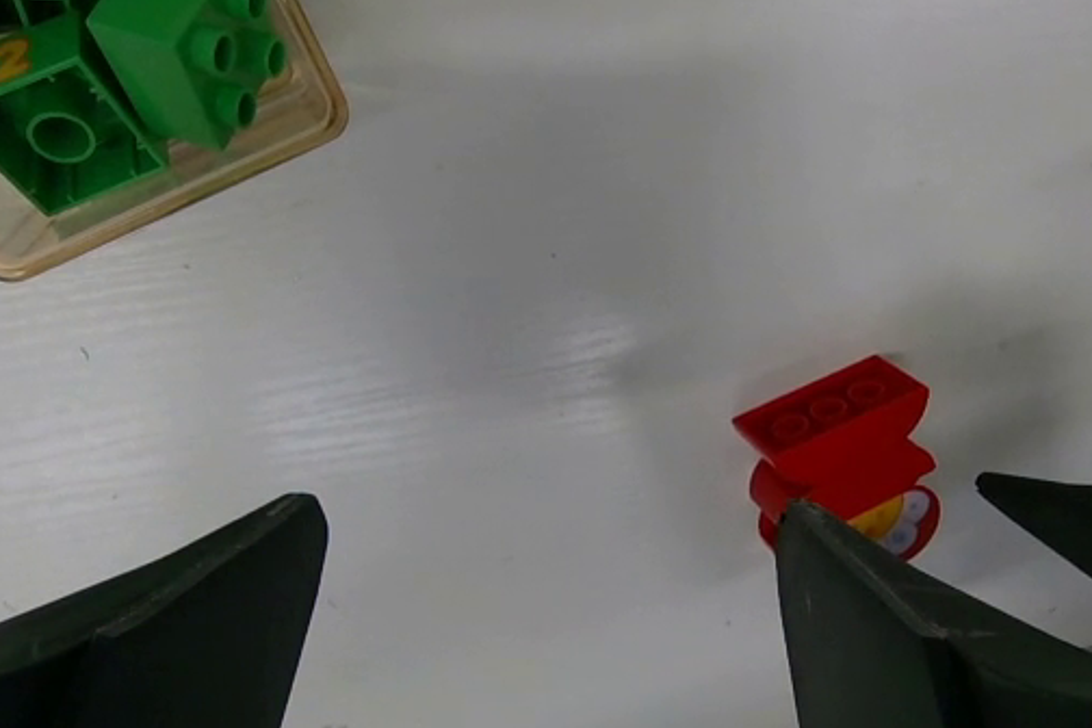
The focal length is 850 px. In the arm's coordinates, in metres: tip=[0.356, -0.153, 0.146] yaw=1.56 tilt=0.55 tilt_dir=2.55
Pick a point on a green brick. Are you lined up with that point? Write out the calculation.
Green brick: pixel (183, 24)
Spot straight below the gripper: (416, 309)
Gap right in the image ≈ -0.050 m
Gap up in the image ≈ 0.079 m
Image right, in the arm's axes = (cos(yaw), sin(yaw)) = (cos(1.56), sin(1.56)) = (0.011, 1.000)
Image up, in the arm's axes = (-sin(yaw), cos(yaw)) = (-1.000, 0.011)
Move = gap right · image right + gap up · image up = -0.050 · (0.011, 1.000) + 0.079 · (-1.000, 0.011) = (-0.080, -0.049) m
Goal = tip + move = (0.356, -0.153) + (-0.080, -0.049) = (0.276, -0.202) m
Distance to move = √((-0.080)² + (-0.049)²) = 0.094 m
Lined up (within 0.02 m)? 0.094 ≥ 0.02, so no
